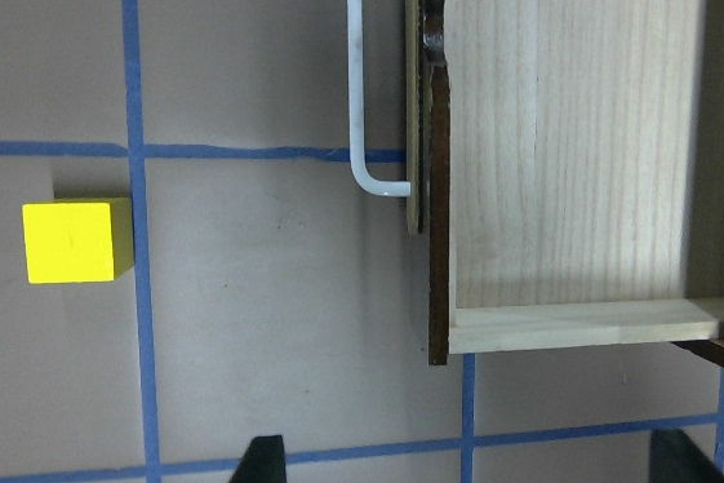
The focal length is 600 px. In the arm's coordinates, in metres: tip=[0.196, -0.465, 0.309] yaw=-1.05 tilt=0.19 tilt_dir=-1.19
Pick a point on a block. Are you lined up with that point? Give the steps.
Block: at (79, 238)
Going straight down, the gripper lands at: (359, 254)
Offset right in the picture ≈ -0.181 m
Offset up in the picture ≈ 0.026 m
Picture right, in the arm's axes = (cos(yaw), sin(yaw)) = (cos(-1.05), sin(-1.05)) = (0.498, -0.867)
Picture up, in the arm's axes = (-sin(yaw), cos(yaw)) = (0.867, 0.498)
Move = offset right · picture right + offset up · picture up = -0.181 · (0.498, -0.867) + 0.026 · (0.867, 0.498) = (-0.068, 0.170) m
New position = tip + move = (0.196, -0.465) + (-0.068, 0.170) = (0.128, -0.295) m
Distance to move = √((-0.068)² + 0.170²) = 0.183 m
Lined up (within 0.02 m)? 0.183 ≥ 0.02, so no
